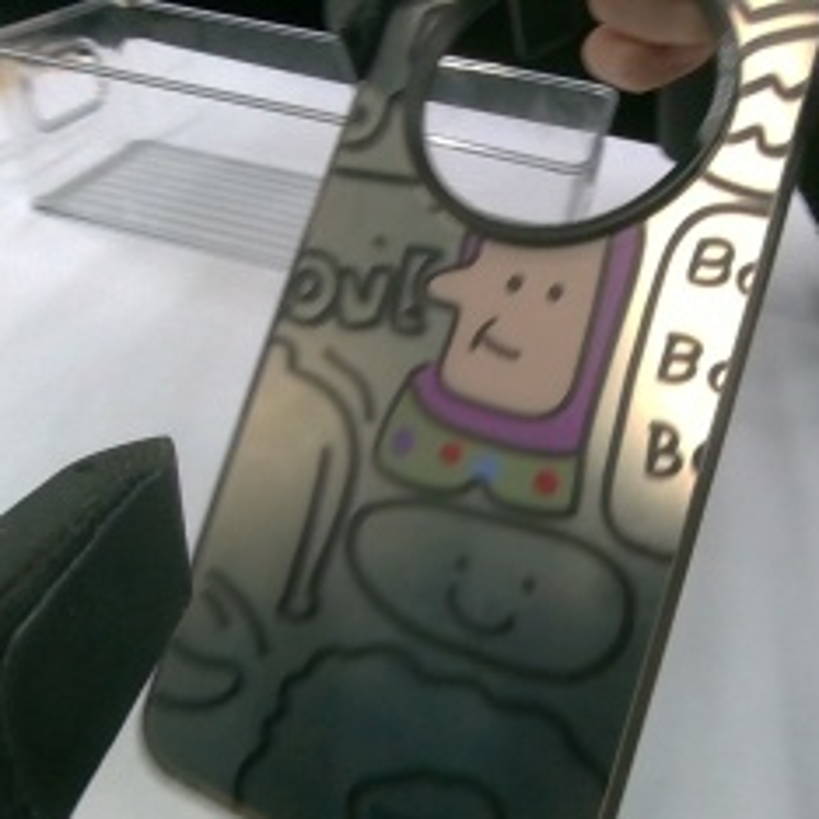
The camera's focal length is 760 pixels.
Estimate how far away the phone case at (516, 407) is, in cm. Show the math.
Real span ≈ 7.6 cm
Edge pixels: (270, 338), (711, 463)
Span in pixels = sqrt((711 - 270)^2 + (463 - 338)^2) = 458 px
Depth = focal length * real span / span in pixels = 760 * 7.6 / 458 = 12.6 cm
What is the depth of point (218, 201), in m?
0.38
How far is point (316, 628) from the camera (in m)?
0.12
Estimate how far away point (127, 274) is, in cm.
32.2
